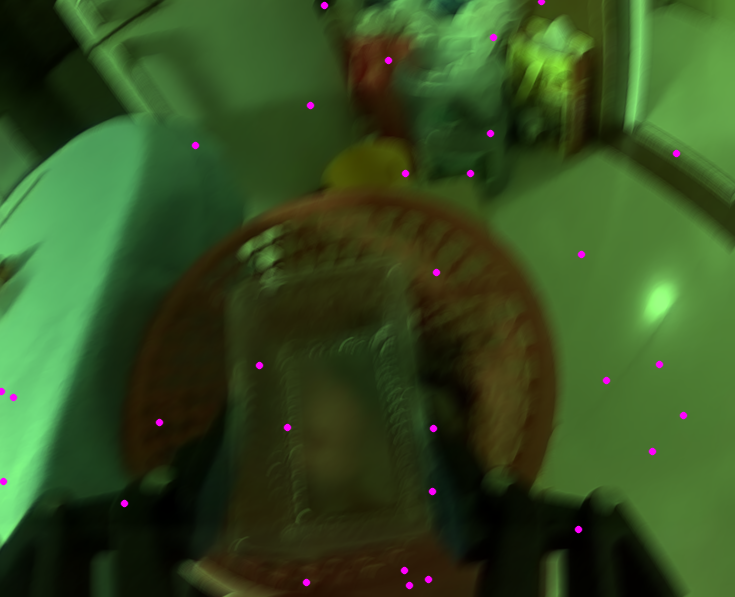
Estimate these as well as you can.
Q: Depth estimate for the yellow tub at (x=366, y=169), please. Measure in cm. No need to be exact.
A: 86 cm
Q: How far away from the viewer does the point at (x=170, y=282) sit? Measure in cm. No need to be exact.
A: 24 cm
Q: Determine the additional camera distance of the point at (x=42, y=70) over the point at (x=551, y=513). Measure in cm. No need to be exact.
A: 73 cm
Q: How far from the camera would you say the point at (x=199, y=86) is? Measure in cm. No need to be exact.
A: 72 cm
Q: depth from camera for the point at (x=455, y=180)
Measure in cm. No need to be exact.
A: 41 cm
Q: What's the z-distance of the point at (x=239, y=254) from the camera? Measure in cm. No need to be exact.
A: 26 cm
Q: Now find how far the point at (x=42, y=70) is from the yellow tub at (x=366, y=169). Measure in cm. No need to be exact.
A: 125 cm
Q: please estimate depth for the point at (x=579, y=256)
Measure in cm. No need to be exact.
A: 80 cm
